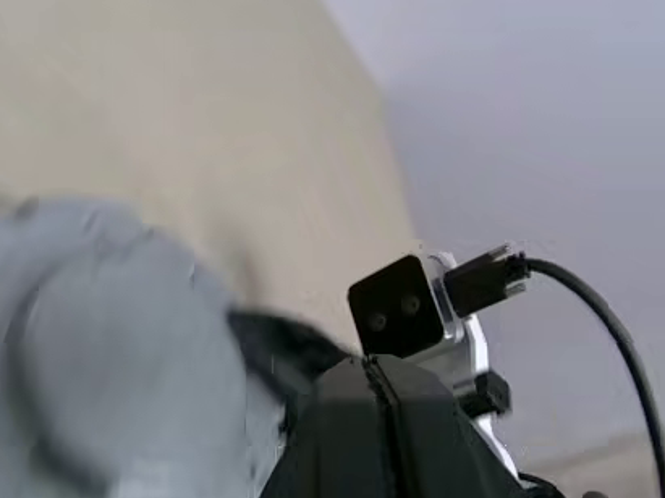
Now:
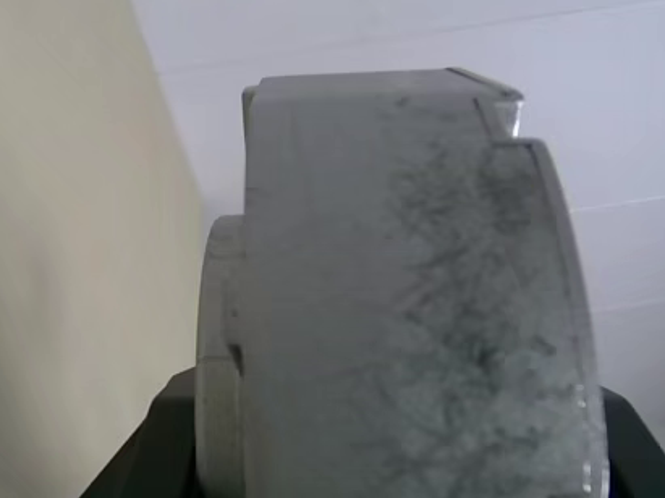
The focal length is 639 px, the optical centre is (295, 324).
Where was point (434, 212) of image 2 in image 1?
moved
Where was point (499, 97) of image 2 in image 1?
moved
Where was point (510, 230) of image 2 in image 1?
moved
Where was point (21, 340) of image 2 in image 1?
[243, 236]
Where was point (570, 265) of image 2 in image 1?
moved
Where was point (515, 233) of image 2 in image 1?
moved
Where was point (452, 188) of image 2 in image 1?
moved
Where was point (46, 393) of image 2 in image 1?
[274, 280]
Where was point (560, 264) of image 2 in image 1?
moved
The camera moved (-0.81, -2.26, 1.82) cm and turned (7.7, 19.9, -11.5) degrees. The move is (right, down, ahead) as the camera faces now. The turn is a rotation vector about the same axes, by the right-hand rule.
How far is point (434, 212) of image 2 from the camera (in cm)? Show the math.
Same point in image 1: it moved, so can't triangulate
Depth by eye ≈ 6.4 cm
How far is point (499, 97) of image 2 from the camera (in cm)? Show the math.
Same point in image 1: it moved, so can't triangulate
Depth by eye ≈ 7.1 cm
